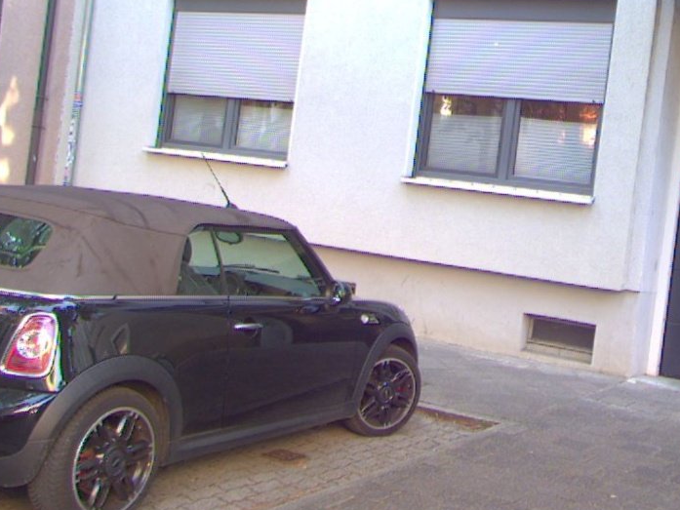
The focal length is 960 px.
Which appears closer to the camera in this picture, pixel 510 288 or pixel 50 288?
pixel 50 288

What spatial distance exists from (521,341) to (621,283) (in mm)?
1279

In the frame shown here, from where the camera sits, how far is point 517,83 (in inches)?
376

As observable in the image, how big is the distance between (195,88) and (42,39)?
8.77 ft

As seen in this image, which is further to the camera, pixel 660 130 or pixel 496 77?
pixel 496 77

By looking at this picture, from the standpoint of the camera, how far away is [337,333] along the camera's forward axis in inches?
231

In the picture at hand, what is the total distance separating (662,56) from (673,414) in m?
3.28

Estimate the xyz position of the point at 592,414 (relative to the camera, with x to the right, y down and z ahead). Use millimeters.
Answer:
(1957, 1201, 7272)

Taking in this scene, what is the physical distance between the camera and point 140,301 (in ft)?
15.3

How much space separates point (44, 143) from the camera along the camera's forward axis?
1344 cm

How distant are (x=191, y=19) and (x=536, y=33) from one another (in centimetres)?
466

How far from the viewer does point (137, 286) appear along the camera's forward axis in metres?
4.69

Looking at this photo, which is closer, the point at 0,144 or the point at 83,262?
the point at 83,262

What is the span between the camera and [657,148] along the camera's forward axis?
8.67m

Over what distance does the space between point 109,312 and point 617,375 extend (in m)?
5.72

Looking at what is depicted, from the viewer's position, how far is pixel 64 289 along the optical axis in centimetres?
445

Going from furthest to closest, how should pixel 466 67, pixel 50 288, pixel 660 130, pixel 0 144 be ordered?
pixel 0 144, pixel 466 67, pixel 660 130, pixel 50 288

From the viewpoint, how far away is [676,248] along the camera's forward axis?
8973mm

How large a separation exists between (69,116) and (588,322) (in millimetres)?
7454

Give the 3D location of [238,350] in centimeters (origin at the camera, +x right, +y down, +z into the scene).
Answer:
(-48, 46, 504)

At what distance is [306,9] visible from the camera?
1099cm

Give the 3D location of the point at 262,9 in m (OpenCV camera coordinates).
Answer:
(-0.84, -2.75, 11.55)

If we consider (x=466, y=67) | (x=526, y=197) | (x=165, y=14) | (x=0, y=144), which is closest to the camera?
(x=526, y=197)
